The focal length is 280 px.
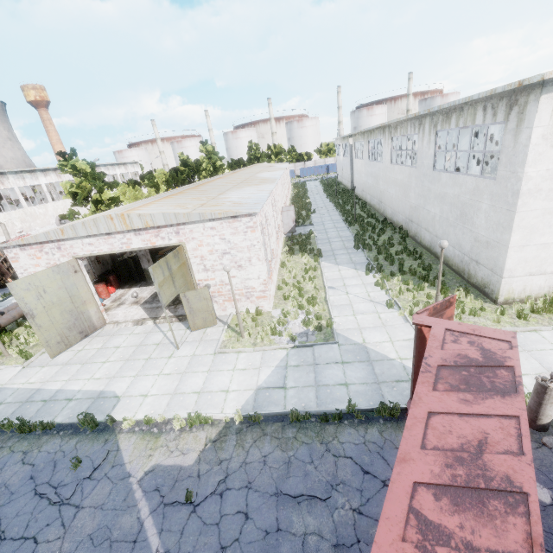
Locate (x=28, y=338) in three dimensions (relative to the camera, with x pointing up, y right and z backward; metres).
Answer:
(-3.33, -13.38, -14.89)

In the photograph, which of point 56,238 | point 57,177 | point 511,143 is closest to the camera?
point 511,143

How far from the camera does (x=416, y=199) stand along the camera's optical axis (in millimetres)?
18656

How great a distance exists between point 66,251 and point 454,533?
16.4 metres

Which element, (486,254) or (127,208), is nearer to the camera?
(486,254)

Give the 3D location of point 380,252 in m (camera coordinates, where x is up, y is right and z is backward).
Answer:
(1.58, 6.93, -18.39)

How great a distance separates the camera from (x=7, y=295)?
2148 centimetres

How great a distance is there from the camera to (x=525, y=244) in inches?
414

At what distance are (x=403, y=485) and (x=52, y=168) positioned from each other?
53.5 meters

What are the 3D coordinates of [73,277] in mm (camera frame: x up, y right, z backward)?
(-63, -9807, -13383)

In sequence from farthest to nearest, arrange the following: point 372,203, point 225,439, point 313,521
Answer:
point 372,203 > point 225,439 > point 313,521

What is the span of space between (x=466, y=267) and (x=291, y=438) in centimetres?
1185

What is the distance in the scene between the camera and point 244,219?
12070 millimetres

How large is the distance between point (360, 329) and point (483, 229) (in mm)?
6946

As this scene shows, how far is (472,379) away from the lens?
4.78 meters

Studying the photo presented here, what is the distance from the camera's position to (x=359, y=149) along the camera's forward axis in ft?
115

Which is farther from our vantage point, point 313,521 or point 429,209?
point 429,209

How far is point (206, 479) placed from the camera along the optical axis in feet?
22.8

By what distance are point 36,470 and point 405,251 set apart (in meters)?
19.7

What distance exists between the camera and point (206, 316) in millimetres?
12930

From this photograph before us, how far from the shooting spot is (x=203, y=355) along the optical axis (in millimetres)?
11469

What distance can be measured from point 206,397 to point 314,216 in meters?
25.6

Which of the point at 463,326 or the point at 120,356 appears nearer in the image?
the point at 463,326
